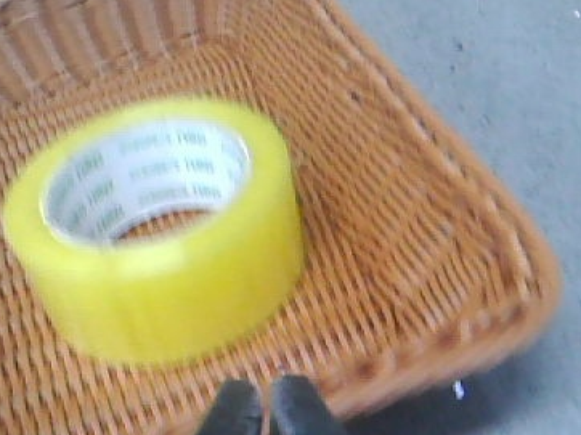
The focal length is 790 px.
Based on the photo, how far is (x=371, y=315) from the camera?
0.981 ft

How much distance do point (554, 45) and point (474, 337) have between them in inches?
10.62

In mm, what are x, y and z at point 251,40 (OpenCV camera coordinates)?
(-22, -97, 441)

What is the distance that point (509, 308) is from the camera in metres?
0.226

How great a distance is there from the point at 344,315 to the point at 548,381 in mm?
76

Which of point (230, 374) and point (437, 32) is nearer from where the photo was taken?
point (230, 374)

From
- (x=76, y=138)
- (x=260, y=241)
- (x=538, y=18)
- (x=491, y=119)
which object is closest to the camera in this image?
(x=260, y=241)

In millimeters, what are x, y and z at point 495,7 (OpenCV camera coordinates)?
(121, -124, 482)

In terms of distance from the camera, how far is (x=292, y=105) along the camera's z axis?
1.271 ft

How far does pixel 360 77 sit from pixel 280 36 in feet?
0.287

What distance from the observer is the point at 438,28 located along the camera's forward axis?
0.473m

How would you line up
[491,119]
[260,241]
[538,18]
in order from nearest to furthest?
1. [260,241]
2. [491,119]
3. [538,18]

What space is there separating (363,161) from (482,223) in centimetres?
7.9

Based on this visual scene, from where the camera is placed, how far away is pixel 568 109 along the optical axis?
397mm

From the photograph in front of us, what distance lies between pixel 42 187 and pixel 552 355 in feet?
0.656

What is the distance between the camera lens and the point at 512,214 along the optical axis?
0.251 metres

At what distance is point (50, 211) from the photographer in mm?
294

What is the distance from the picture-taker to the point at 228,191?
1.101 feet

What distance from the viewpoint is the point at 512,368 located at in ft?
0.945

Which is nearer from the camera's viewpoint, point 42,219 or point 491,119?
point 42,219

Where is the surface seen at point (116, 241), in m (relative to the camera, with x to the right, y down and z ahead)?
(-0.078, 0.011, 0.350)

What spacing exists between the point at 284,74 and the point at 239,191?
133 millimetres

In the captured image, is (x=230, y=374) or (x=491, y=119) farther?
(x=491, y=119)
